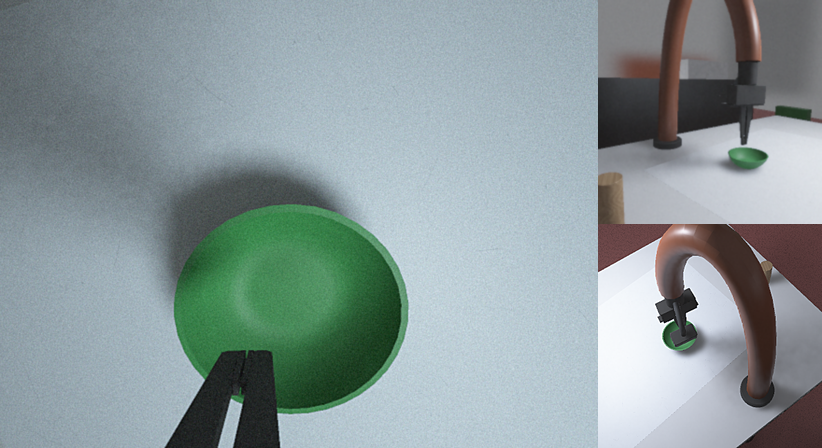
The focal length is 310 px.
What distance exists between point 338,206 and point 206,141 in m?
0.069

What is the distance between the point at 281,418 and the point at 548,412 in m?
0.157

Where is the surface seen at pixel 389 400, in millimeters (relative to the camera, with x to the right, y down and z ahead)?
(53, 103, 178)

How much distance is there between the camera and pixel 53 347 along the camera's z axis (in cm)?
17.0

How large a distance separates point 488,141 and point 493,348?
113 millimetres

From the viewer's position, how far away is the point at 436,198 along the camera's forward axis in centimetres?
14.9

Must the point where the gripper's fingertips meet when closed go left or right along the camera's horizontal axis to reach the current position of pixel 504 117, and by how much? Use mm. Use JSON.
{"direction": "right", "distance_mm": 111}

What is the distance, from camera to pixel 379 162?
14.4cm

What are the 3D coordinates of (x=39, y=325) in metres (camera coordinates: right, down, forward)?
(-0.141, 0.055, 0.167)

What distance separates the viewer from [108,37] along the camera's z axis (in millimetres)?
131

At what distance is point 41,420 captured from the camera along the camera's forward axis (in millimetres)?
183

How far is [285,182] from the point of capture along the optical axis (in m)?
0.147

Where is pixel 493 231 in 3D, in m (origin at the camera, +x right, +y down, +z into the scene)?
(0.097, 0.004, 0.153)

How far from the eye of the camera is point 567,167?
0.474 ft

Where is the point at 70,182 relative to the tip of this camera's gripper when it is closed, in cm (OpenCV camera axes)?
(-9.2, -6.6, 4.0)

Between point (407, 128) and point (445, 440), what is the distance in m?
0.185

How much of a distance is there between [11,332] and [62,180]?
9.4cm

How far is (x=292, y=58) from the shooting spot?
0.437 feet

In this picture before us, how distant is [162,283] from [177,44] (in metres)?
0.114

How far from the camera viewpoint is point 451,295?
16.1 centimetres

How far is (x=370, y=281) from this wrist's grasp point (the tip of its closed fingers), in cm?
6.6
